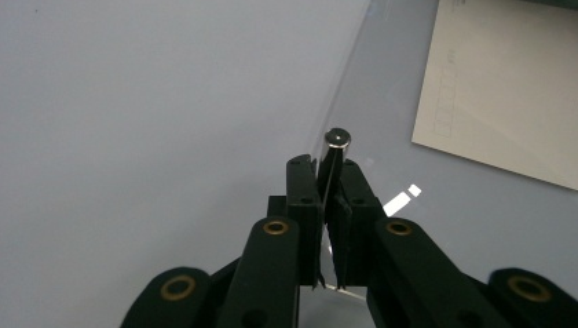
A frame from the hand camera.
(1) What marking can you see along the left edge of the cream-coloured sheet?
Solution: There is a faint row of small box outlines along that edge.
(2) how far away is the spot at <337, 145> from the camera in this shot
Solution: About 7.7 cm.
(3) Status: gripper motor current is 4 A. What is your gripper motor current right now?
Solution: My gripper motor current is 4 A.
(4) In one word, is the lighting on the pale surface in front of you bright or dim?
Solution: Dim
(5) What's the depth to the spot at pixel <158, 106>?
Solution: About 17.1 cm.
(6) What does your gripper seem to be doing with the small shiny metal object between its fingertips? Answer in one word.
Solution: Gripping
